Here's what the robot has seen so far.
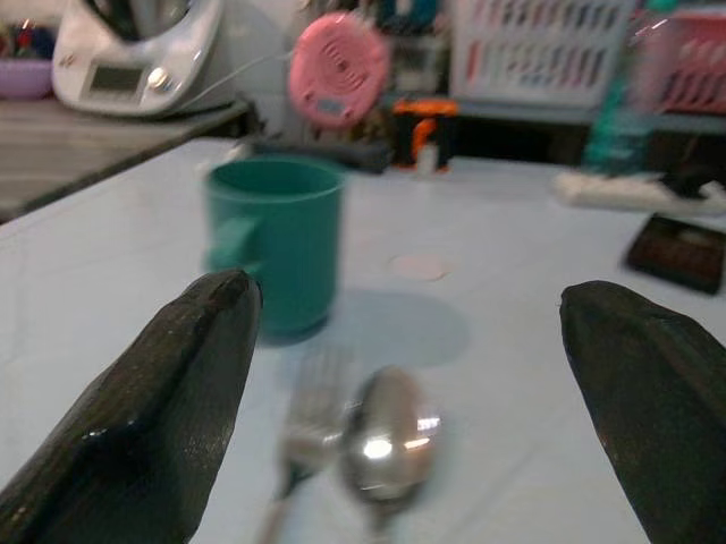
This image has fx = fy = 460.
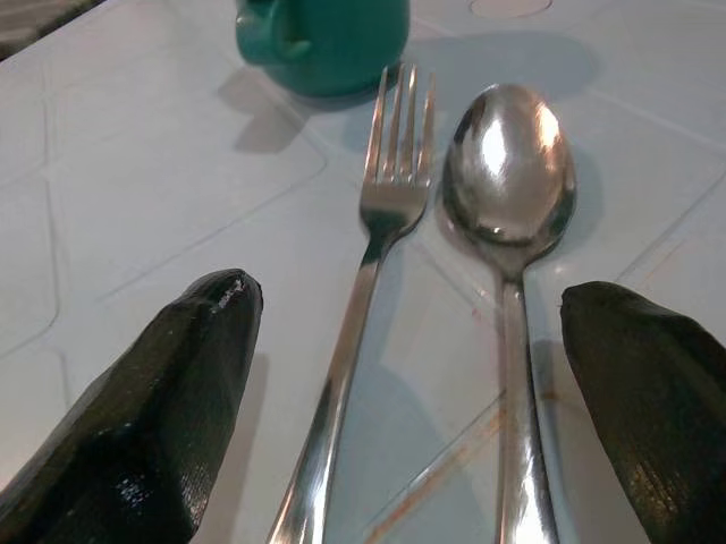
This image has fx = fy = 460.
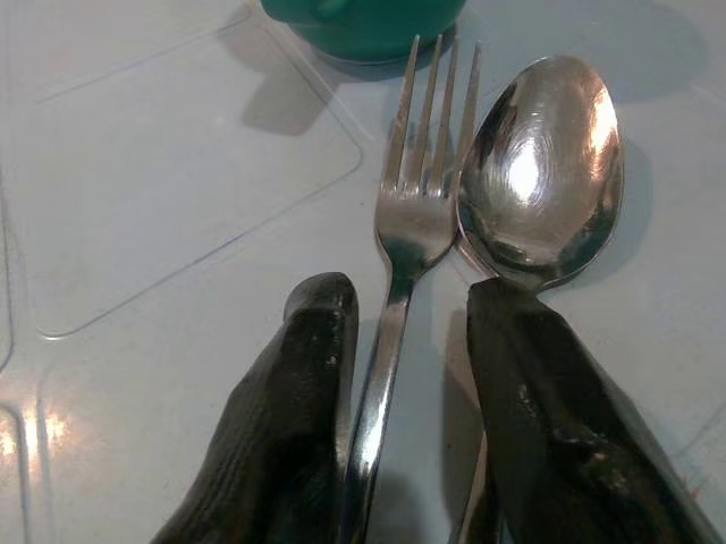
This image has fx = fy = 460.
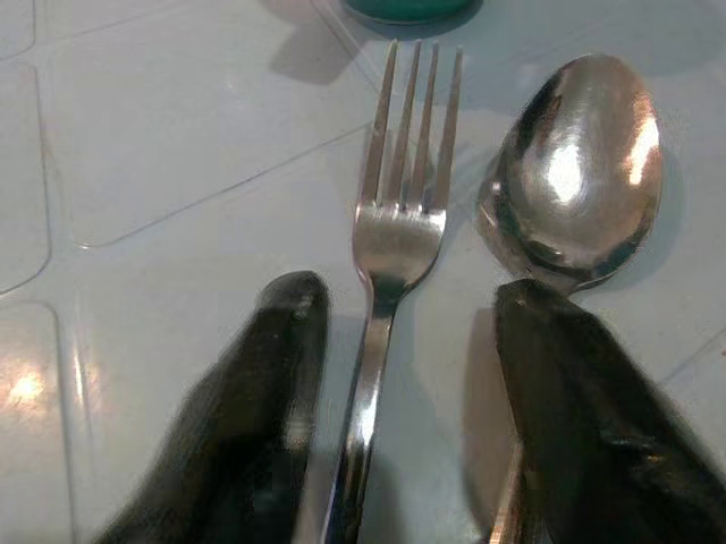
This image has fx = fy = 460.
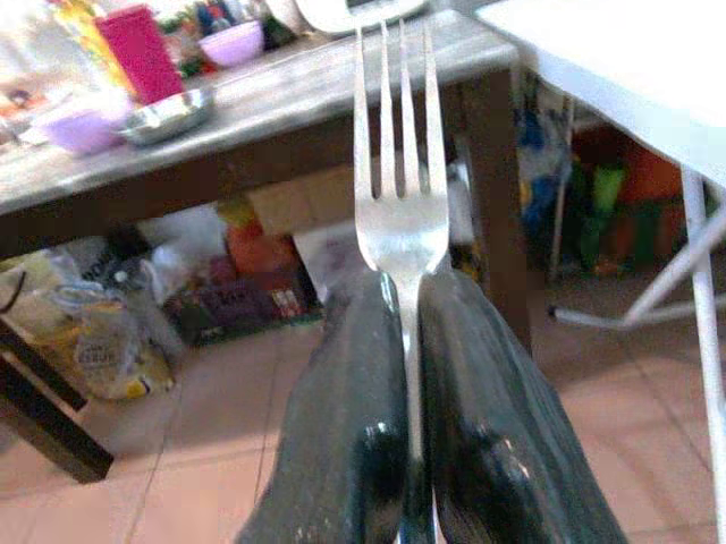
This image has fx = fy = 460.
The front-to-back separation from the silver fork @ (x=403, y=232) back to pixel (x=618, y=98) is 10.4 inches.
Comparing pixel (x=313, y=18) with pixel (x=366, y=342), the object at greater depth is pixel (x=313, y=18).
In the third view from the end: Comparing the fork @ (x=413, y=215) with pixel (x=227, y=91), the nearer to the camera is the fork @ (x=413, y=215).
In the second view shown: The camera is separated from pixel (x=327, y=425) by 4.1 inches.
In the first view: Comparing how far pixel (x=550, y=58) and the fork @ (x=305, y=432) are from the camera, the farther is pixel (x=550, y=58).
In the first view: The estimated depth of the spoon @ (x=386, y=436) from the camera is 7.9 inches.
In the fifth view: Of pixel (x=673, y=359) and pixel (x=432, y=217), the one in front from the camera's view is pixel (x=432, y=217).
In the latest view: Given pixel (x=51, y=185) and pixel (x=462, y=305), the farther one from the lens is pixel (x=51, y=185).
